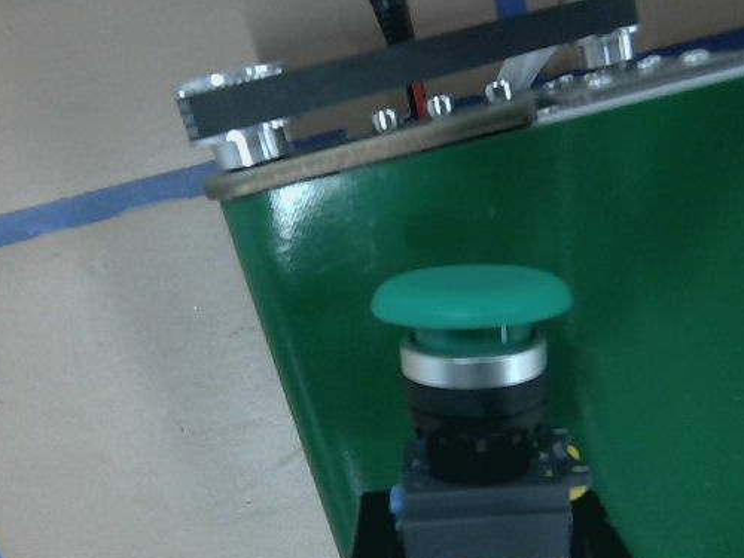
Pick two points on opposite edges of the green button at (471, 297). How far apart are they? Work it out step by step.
True span: about 3.7 cm
Edge pixels: (374, 297), (570, 297)
Span in the image = 570 - 374 = 196 px
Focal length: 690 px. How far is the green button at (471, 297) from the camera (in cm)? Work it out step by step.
Depth = focal length * true span / span in the image = 690 * 3.7 / 196 = 13.0 cm
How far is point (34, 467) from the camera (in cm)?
25.6
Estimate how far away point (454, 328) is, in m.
0.12
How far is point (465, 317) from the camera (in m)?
0.12
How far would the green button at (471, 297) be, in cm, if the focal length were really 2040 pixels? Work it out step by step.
Depth = focal length * true span / span in the image = 2040 * 3.7 / 196 = 38.5 cm
